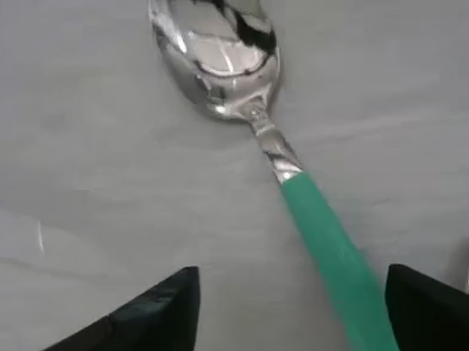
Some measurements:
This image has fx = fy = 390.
For a viewer looking at a mirror reflection of this photo, which item sits on the left-hand side, the spoon located at (214,33) or the teal-green handle located at (348,274)?
the teal-green handle

If you had to point to where the teal-green handle located at (348,274) isn't, would you point left or right of centre?
left

